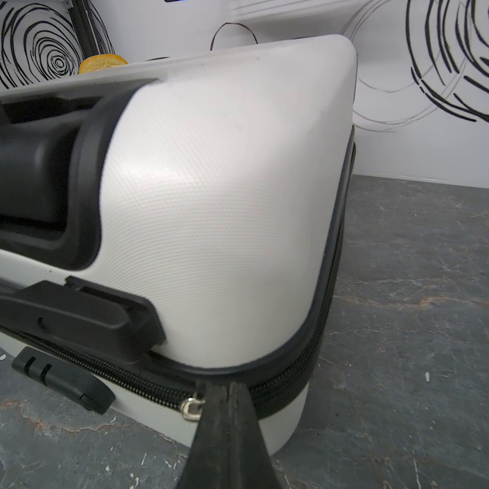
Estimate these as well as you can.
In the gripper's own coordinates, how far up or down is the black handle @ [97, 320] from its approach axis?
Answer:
2.4 centimeters up
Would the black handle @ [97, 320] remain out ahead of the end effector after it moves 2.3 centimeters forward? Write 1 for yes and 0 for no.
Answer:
0
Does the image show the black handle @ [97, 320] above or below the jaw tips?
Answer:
above
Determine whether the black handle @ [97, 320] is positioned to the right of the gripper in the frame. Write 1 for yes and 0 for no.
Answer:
0
